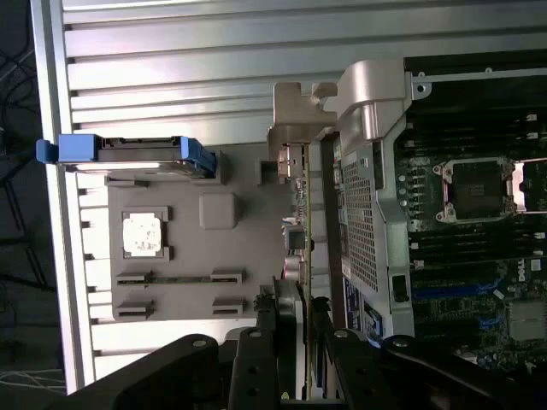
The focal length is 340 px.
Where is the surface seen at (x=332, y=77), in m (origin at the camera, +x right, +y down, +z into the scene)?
(0.076, -0.168, 0.427)

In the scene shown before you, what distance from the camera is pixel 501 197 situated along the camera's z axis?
1.189 ft

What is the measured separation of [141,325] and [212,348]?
1.161ft

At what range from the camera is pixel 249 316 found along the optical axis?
0.402 metres

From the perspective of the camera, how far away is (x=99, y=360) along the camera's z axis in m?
0.407

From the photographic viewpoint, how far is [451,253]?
1.199 feet

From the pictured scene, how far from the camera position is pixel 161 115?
1.395ft

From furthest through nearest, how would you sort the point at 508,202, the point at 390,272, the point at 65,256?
the point at 65,256 → the point at 508,202 → the point at 390,272

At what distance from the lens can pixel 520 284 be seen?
37.0 centimetres

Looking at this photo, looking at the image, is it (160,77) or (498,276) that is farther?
(160,77)

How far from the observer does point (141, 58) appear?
43.0 cm

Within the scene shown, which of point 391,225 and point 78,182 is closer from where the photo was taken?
point 391,225

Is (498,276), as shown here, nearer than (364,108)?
No

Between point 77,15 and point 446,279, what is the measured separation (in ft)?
1.846

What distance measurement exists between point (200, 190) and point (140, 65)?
18.4 cm

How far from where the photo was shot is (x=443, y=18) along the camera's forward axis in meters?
0.431

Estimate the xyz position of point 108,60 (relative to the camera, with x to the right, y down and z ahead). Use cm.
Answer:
(-21.3, -19.3, 43.1)

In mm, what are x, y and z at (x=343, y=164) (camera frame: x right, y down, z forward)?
(74, -47, 352)

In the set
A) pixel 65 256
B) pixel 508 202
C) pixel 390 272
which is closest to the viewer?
pixel 390 272

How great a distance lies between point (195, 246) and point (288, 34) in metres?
0.295

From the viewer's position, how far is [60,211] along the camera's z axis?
0.415m

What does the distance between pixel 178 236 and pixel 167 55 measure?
9.19 inches

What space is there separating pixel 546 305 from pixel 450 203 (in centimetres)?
15.7
